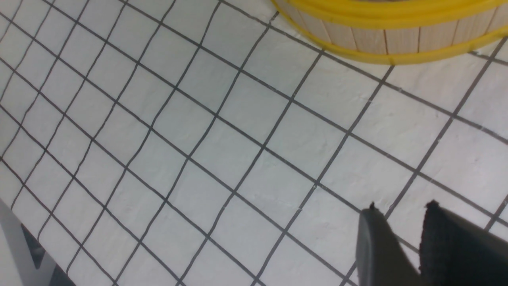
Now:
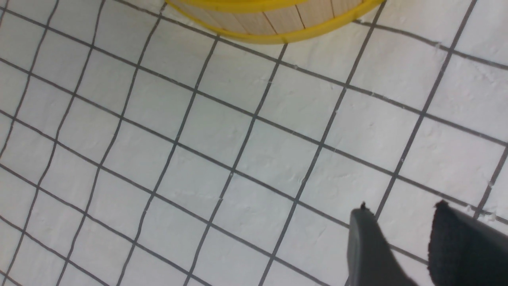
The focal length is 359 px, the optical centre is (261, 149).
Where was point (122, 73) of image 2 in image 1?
[224, 75]
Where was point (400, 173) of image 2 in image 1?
[500, 216]
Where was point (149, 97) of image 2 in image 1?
[245, 100]
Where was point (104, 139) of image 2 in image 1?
[195, 133]
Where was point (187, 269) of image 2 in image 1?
[255, 273]
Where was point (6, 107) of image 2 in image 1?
[110, 90]
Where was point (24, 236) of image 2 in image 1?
[105, 211]
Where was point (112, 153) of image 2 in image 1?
[202, 147]
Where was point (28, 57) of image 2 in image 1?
[139, 48]
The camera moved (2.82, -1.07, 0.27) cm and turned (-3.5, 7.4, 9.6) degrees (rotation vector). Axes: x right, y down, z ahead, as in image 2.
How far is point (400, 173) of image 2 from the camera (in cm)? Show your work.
In image 1: (500, 216)
Lens distortion: small
With the camera's turn undone = (500, 216) rotated by (3.5, -7.4, -9.6) degrees = (442, 156)
Disparity in x = 442 - 400 = 42 px
Pixels from centre = 442 - 261 = 181 px
Depth = (focal length × move right - pixels from centre × move ahead) / disparity = (359 × 2.82 - 181 × 0.27) / 42 = (1012.38 - 48.87) / 42 = 963.51 / 42 = 22.9 cm
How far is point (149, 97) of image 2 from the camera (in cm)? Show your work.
In image 1: (245, 100)
Lens distortion: small
With the camera's turn undone = (245, 100) rotated by (3.5, -7.4, -9.6) degrees = (188, 84)
Disparity in x = 188 - 149 = 39 px
Pixels from centre = 188 - 261 = -73 px
Depth = (focal length × move right - pixels from centre × move ahead) / disparity = (359 × 2.82 - (-73) × 0.27) / 39 = (1012.38 - (-19.71)) / 39 = 1032.09 / 39 = 26.5 cm
